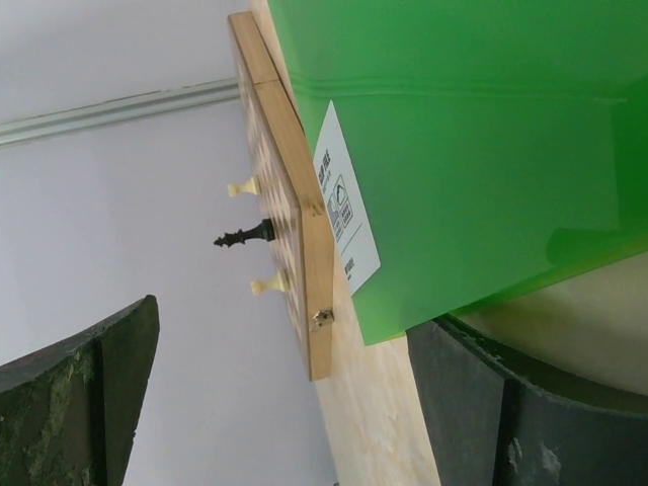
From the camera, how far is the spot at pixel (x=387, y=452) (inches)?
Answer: 11.6 in.
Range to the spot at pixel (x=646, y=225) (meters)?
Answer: 0.069 m.
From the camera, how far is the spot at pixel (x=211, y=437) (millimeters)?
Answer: 739 mm.
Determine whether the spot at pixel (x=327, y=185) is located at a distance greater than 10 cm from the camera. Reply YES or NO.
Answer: YES.
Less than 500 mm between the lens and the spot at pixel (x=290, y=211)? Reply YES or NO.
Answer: YES.
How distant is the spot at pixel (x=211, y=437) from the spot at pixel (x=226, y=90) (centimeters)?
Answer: 59.9 cm.
